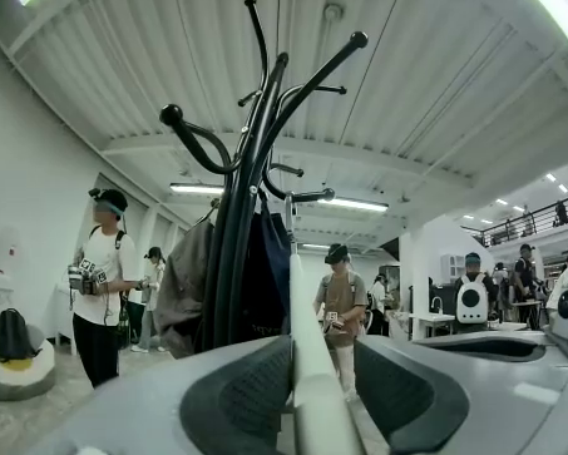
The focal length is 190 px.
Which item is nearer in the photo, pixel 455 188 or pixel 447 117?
pixel 447 117

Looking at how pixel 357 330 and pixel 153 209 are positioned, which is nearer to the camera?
pixel 357 330

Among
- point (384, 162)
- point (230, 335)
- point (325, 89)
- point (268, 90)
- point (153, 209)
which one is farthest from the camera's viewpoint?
point (153, 209)

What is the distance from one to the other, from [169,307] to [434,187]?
133.92 inches

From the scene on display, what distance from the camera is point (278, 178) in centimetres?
319.9

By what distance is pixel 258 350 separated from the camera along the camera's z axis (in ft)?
0.241

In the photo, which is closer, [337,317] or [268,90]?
[268,90]

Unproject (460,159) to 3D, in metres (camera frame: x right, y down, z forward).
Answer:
(2.297, -1.002, 1.805)

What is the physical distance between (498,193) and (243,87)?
3.885m

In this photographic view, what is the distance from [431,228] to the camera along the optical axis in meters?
3.138

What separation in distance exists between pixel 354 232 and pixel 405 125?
2.711m

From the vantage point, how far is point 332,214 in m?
3.855

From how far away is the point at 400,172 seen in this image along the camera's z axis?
6.960ft

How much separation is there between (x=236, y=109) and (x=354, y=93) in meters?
1.228

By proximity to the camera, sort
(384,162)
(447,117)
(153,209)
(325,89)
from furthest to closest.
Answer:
(153,209), (384,162), (447,117), (325,89)

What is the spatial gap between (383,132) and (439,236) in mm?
2736

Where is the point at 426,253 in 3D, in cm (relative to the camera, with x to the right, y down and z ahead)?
(277.0, 48.0, 300.2)

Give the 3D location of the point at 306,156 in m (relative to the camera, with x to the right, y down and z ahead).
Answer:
(0.246, -0.853, 2.197)

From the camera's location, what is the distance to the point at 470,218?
9.652 ft

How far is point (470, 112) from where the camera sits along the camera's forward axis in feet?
3.922

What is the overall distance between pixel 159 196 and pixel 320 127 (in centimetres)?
344.3

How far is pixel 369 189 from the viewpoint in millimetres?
3049

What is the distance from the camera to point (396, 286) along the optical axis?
3.485 m
